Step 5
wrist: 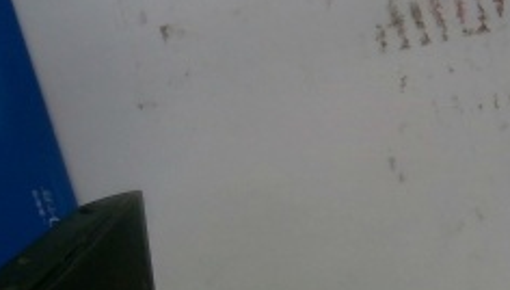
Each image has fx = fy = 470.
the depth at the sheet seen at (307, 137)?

26.5 cm

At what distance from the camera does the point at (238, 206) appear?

27.3 cm

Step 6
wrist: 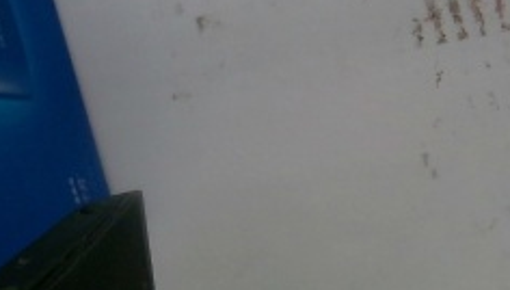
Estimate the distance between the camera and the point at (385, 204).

26.1 cm

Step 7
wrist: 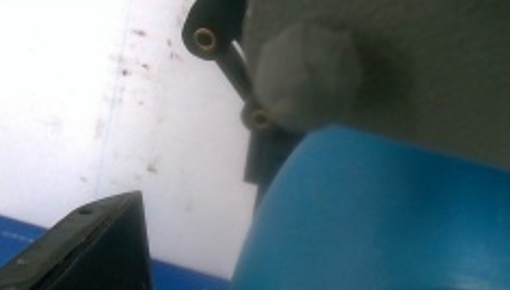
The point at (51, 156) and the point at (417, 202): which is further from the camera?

The point at (51, 156)

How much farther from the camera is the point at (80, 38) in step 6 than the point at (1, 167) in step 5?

5.1 cm

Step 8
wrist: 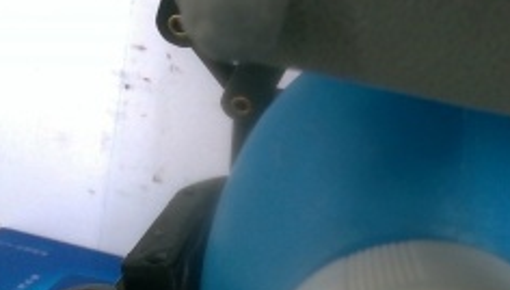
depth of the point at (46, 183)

41.3 cm

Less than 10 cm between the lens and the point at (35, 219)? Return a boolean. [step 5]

False

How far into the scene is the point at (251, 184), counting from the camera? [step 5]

27.1 cm

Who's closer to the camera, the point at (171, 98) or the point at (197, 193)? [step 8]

The point at (197, 193)

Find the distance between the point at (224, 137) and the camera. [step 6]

27.1 cm

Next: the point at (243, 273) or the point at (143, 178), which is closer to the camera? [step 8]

The point at (243, 273)

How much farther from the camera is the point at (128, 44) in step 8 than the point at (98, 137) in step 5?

9.9 cm

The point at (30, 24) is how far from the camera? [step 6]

24.7 cm

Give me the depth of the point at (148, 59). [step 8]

37.7 cm

